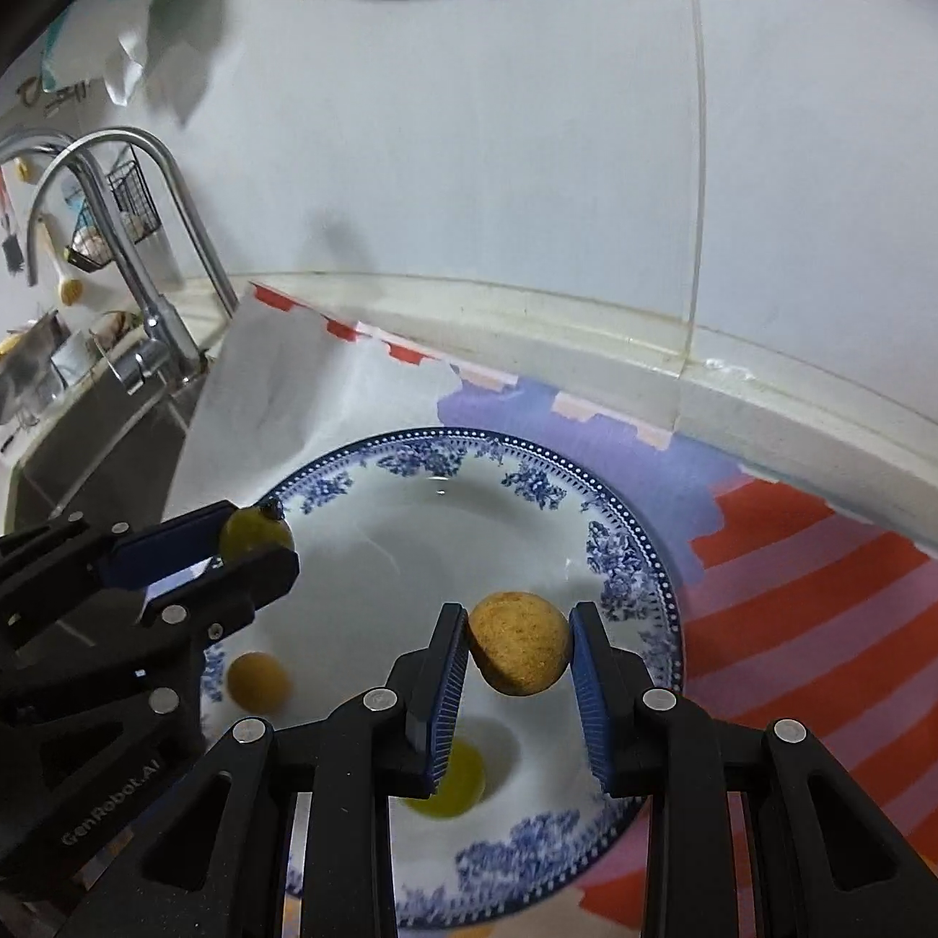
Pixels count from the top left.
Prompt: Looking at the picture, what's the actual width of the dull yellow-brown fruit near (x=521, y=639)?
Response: 2.6cm

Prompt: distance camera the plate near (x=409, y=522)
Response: About 19.7cm.

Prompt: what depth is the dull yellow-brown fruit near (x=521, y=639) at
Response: It's 10.7cm away.

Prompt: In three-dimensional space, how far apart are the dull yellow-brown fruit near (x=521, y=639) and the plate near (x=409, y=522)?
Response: Close to 10.5cm.

